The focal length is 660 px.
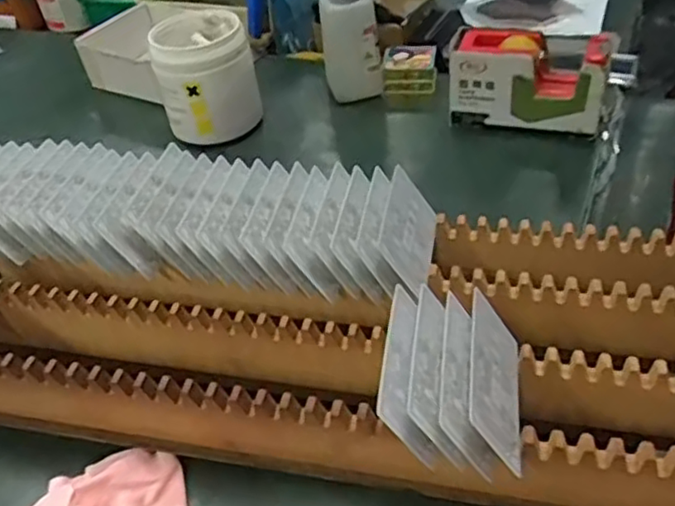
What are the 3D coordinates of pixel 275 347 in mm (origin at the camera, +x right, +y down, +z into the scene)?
(-38, 57, 400)

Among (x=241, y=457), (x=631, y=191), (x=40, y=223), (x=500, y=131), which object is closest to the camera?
(x=241, y=457)

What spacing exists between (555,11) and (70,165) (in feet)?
2.057

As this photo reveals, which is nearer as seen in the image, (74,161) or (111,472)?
(111,472)

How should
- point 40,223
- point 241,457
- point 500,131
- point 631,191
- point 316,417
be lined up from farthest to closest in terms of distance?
point 500,131 → point 631,191 → point 40,223 → point 241,457 → point 316,417

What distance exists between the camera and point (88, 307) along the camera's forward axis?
1.370 ft

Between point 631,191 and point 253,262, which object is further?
point 631,191

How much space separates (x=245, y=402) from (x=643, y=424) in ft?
0.733

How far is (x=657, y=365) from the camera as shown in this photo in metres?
0.351

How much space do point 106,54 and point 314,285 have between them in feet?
1.523

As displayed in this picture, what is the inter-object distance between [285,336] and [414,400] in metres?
0.105

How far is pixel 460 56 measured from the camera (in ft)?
1.893

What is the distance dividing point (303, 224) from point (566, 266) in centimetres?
17.7

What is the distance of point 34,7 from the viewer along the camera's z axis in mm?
970

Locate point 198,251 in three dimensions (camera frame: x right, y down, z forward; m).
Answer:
(-0.087, -0.001, 0.413)

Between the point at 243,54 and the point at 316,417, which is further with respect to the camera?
the point at 243,54

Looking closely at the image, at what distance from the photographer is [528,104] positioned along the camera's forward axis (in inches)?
23.12

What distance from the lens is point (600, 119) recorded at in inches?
23.28

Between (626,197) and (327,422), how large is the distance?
340mm

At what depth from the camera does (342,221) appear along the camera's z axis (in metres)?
0.410

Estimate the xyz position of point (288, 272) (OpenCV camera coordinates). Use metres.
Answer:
(-0.030, 0.012, 0.404)

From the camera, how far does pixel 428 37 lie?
74.1 centimetres

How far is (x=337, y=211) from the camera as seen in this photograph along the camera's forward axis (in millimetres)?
417
